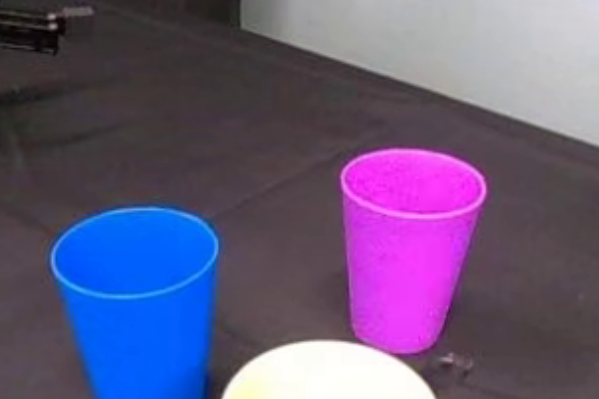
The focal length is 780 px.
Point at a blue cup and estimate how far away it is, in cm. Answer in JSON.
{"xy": [133, 268], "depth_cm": 33.8}
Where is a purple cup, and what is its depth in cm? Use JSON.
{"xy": [393, 302], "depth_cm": 35.3}
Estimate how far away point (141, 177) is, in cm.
52.2
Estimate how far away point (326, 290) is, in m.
0.419
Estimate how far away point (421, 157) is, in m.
0.372
